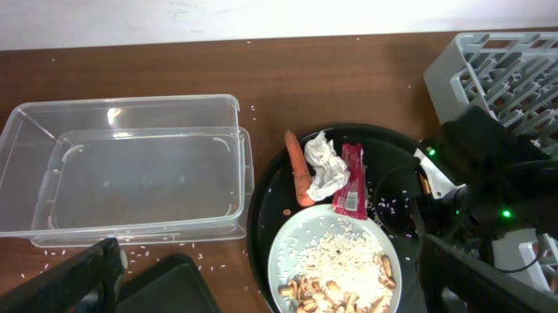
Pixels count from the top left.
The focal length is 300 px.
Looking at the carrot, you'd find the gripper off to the left in this shot.
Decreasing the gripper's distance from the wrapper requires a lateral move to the right.
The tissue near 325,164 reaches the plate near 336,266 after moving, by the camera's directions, 0.7 cm right, 14.4 cm down and 5.7 cm back.
